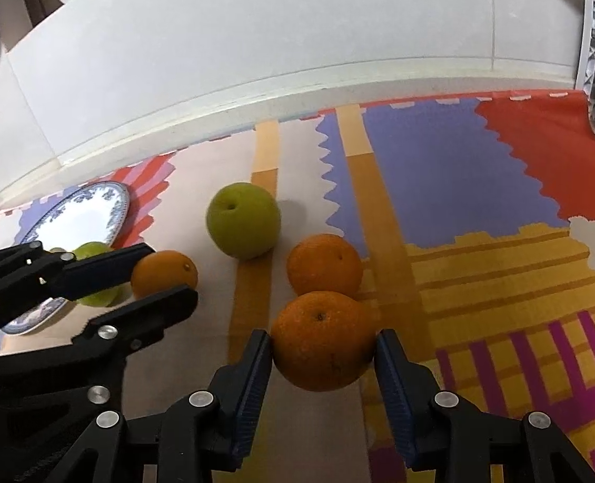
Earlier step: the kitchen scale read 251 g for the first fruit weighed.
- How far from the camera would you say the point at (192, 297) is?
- About 141 mm from the camera.
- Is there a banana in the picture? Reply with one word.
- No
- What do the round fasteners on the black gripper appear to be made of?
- They appear to be made of shiny, silver-coloured metal.
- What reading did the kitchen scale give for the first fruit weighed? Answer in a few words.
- 251 g
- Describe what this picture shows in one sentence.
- A black gripper holds an orange fruit above a colourful patterned surface, with other orange and green fruits and a blue-and-white plate nearby.
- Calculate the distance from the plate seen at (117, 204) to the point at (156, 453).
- 301 mm
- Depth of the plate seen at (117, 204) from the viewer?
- Around 304 mm.
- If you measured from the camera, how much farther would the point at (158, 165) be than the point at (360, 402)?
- Roughly 210 mm farther from the camera.
